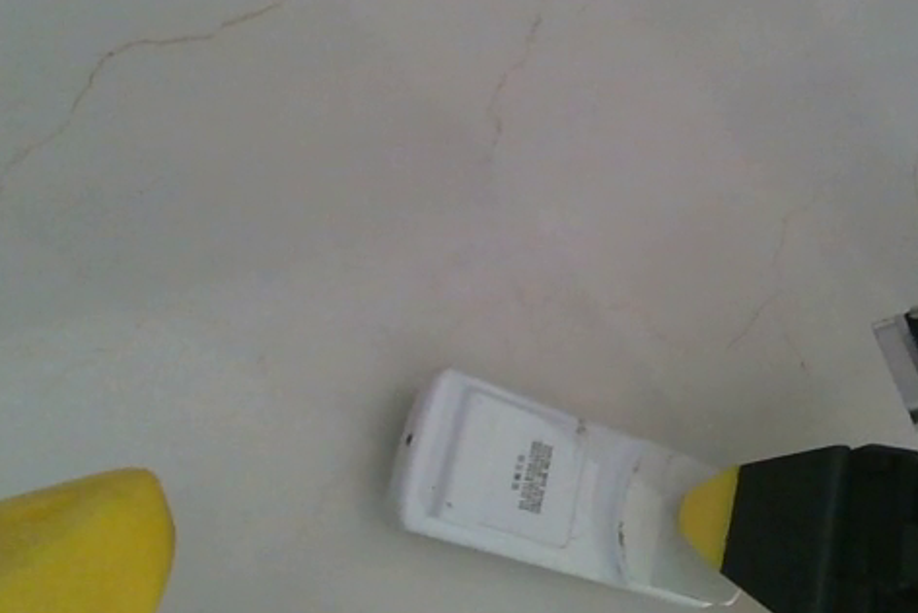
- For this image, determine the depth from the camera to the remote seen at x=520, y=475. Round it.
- roughly 11 inches
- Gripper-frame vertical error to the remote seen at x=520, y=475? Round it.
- down by 5 inches
